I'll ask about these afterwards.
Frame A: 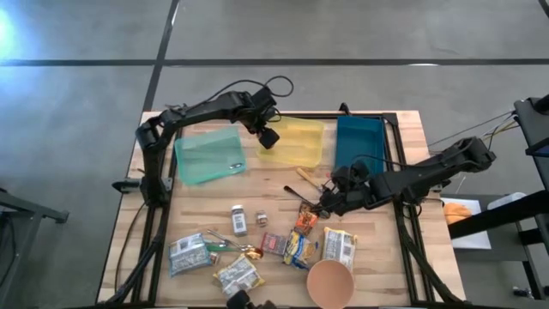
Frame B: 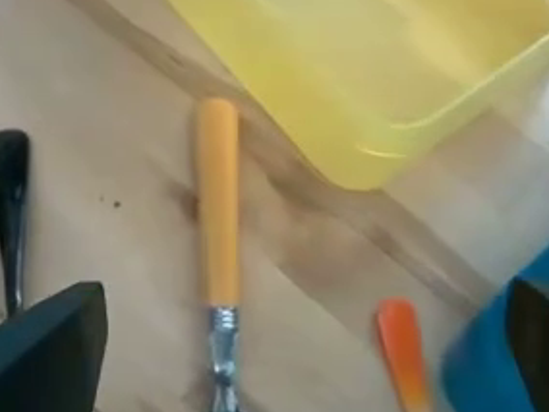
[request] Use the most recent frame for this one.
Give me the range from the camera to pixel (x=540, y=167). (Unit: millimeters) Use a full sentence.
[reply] The distance from the camera to pixel (x=540, y=167) is 291 mm.
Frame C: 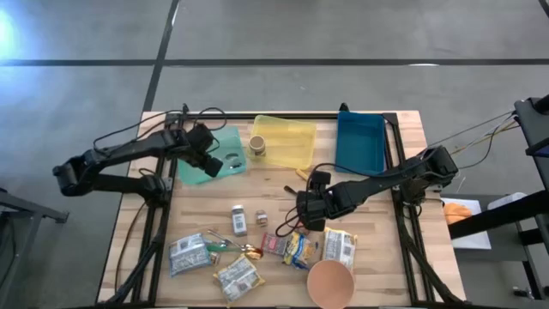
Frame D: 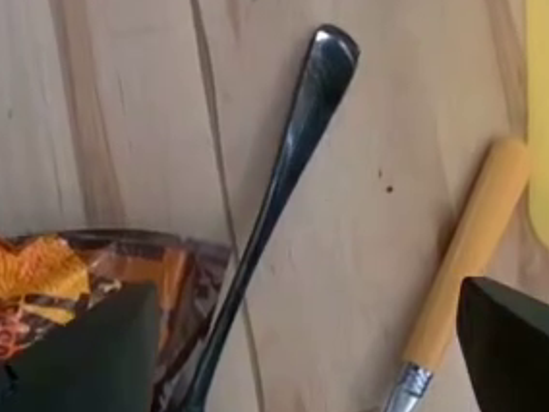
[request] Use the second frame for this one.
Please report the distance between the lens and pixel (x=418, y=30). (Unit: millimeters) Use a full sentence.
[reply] Judging by eye, pixel (x=418, y=30) is 318 mm from the camera.
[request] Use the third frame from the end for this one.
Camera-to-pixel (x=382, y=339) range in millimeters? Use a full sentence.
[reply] Looking through the camera, pixel (x=382, y=339) is about 246 mm away.
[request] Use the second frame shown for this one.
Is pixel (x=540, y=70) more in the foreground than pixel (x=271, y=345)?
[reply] no
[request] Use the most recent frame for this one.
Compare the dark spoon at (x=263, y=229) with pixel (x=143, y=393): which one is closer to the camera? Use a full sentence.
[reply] Of the dark spoon at (x=263, y=229) and pixel (x=143, y=393), the lower depth value goes to pixel (x=143, y=393).
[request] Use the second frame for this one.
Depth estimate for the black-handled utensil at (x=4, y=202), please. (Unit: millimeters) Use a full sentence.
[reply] From the lens, the black-handled utensil at (x=4, y=202) is about 248 mm away.
